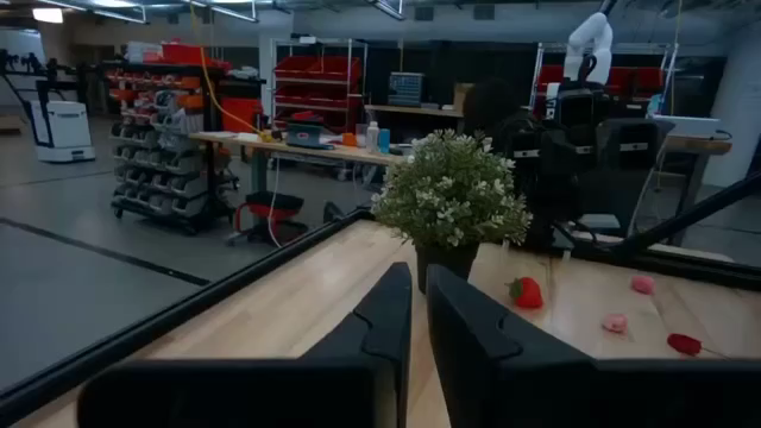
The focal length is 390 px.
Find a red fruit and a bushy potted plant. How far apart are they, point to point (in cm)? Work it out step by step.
Red fruit: pixel (524, 287), depth ≈ 52.7 cm
Bushy potted plant: pixel (447, 202), depth ≈ 48.3 cm
Gap across the image ≈ 16.1 cm
Depth gap = 52.7 − 48.3 = 4.4 cm
Total distance = √(gap across the image² + depth gap²) = √(16.1² + 4.4²) = 16.7 cm
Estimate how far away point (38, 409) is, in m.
0.305
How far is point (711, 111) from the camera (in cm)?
407.1
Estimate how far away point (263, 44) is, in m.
5.366
